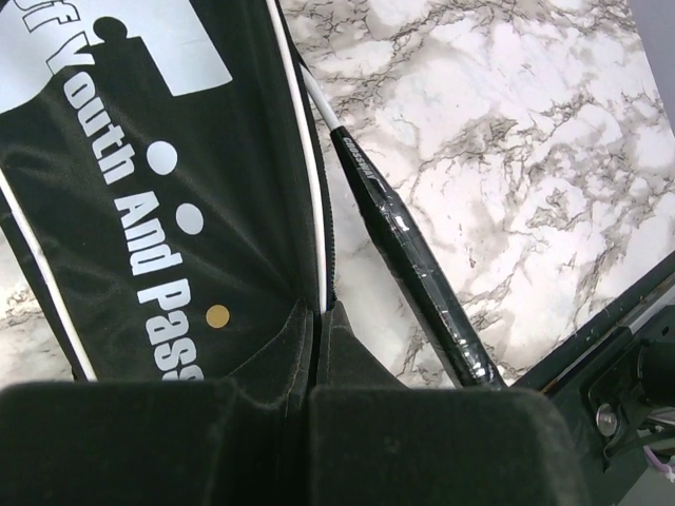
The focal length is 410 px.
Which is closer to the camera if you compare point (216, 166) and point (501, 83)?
point (216, 166)
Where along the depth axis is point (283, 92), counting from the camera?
14.2 centimetres
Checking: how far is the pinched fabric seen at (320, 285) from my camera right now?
12.9 centimetres
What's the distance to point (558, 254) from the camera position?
39.4 centimetres
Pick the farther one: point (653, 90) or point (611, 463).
point (653, 90)
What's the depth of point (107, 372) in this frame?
15.8 centimetres
